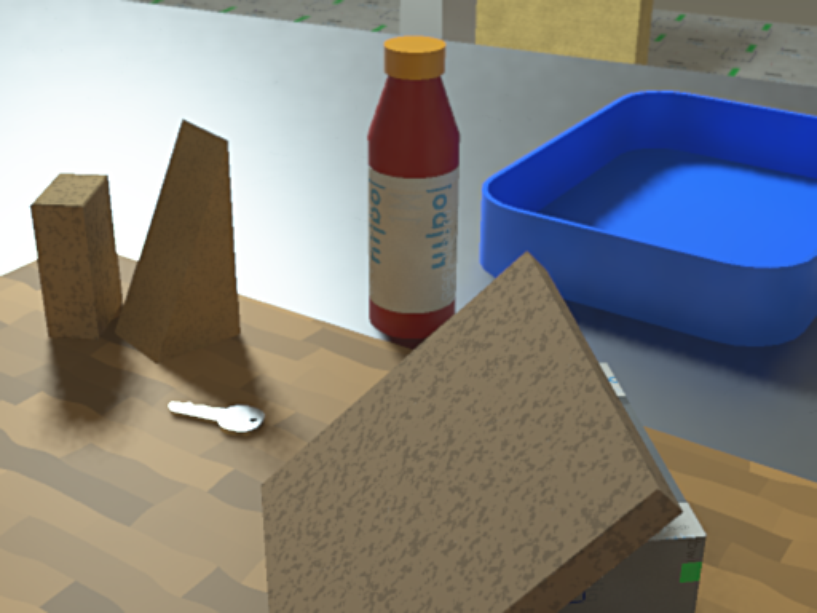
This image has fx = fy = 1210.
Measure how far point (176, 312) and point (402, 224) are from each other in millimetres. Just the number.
120

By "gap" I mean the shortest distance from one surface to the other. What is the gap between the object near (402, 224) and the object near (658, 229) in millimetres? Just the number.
46

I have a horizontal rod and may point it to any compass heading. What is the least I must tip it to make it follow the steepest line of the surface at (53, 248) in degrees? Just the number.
90

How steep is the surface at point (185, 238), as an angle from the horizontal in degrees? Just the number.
65

